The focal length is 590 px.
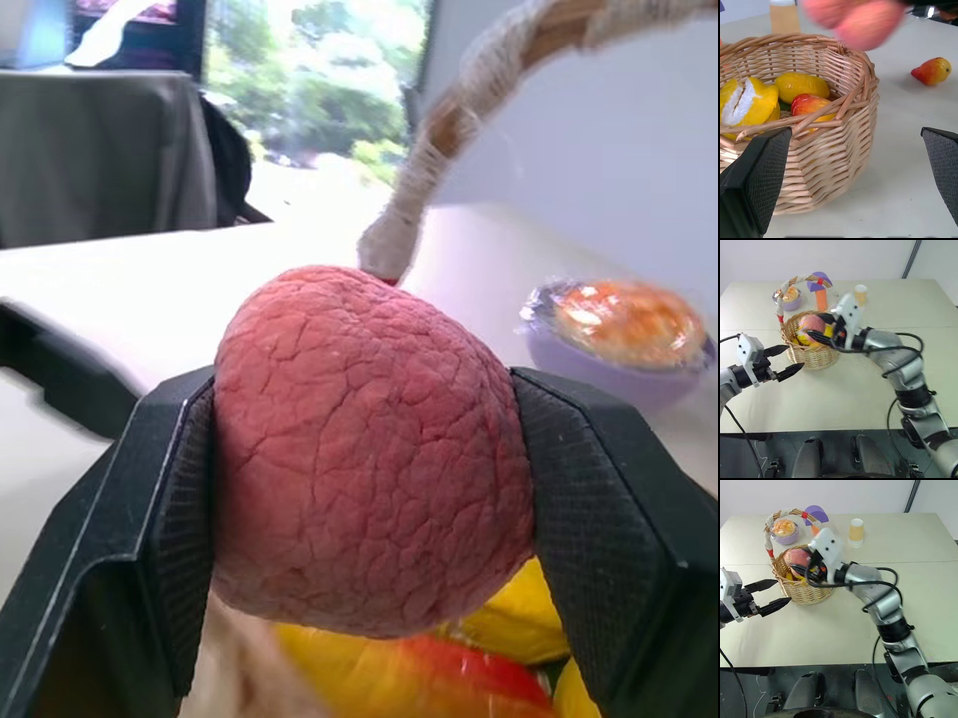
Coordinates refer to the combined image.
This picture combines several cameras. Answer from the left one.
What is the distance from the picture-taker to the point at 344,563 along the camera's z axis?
0.252 feet

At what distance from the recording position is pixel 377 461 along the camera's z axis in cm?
7.7

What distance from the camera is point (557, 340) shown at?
43.6 cm

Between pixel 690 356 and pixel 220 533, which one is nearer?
pixel 220 533

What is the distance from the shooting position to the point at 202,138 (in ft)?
3.002

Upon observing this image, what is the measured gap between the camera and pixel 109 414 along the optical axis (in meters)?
0.167

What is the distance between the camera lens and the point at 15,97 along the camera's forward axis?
791 mm

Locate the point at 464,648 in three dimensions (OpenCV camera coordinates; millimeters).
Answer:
(39, 108, 224)

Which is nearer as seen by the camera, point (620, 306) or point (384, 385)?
point (384, 385)

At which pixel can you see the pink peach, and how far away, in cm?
[367, 451], 7.8 cm

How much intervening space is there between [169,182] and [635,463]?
0.968 m

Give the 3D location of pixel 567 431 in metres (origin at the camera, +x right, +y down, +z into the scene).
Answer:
(0.027, 0.009, 0.080)

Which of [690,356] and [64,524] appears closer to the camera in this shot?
[64,524]

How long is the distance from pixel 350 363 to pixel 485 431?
0.83 inches

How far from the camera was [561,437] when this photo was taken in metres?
0.081

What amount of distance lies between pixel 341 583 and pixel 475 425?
28 mm

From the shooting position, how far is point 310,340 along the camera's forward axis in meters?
0.085

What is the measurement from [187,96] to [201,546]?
938 millimetres
